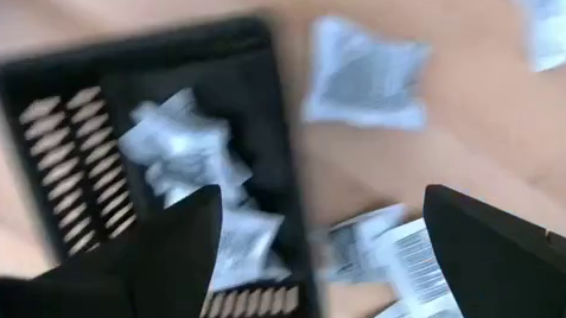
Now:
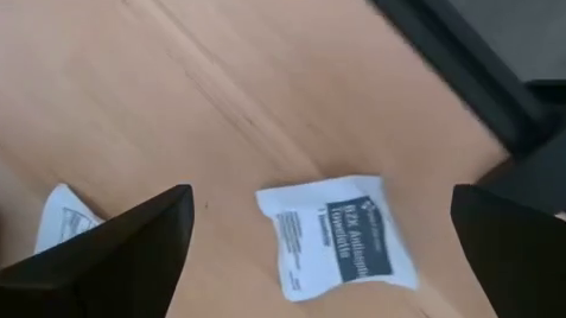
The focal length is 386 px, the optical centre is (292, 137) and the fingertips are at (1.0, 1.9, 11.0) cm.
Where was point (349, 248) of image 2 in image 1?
out of view
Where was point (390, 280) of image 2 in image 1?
out of view
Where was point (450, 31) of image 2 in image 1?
out of view
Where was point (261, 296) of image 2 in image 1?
[511, 73]
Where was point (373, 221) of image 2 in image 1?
out of view
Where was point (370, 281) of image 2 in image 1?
out of view
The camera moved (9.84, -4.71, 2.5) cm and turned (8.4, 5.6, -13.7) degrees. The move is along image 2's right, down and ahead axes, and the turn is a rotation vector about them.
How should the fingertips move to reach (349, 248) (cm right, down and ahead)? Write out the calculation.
In image 1: out of view, so can't triangulate
Depth by eye: about 14.9 cm
Right of the camera = (x - centre x) * depth / focal length = (349 - 292) * 14.9 / 386 = 2.2 cm
Down from the camera = (y - centre y) * depth / focal length = (248 - 137) * 14.9 / 386 = 4.3 cm
Offset = (right, down, depth) - fingertips = (2.2, 4.3, 14.9) - (1.0, 1.9, 11.0) = (1.2, 2.4, 3.9) cm
Would the fingertips close on that exact spot? no
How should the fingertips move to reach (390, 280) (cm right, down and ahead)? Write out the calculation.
In image 1: out of view, so can't triangulate
Depth by eye: about 15.4 cm
Right of the camera = (x - centre x) * depth / focal length = (390 - 292) * 15.4 / 386 = 3.9 cm
Down from the camera = (y - centre y) * depth / focal length = (280 - 137) * 15.4 / 386 = 5.7 cm
Offset = (right, down, depth) - fingertips = (3.9, 5.7, 15.4) - (1.0, 1.9, 11.0) = (2.9, 3.8, 4.4) cm
Would the fingertips close on that exact spot? no
